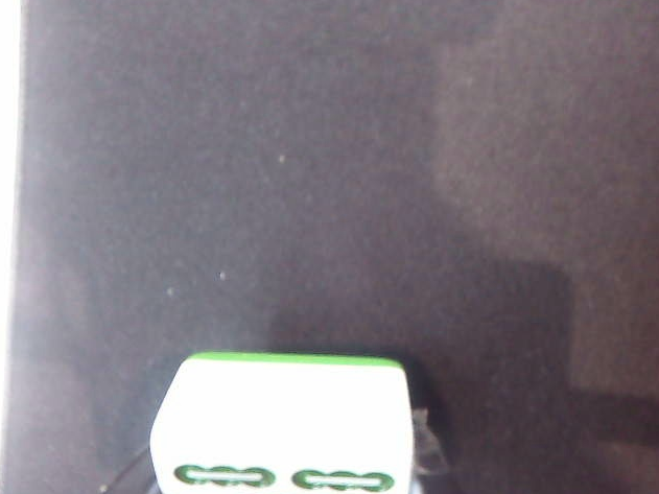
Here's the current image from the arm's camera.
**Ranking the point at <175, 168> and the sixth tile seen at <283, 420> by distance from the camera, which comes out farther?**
the point at <175, 168>

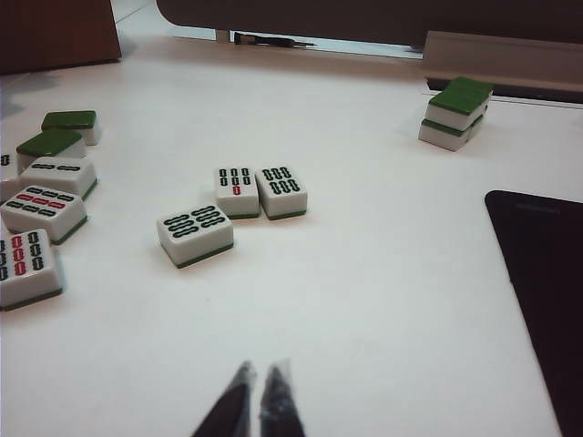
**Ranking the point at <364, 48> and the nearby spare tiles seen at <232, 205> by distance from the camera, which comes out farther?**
the point at <364, 48>

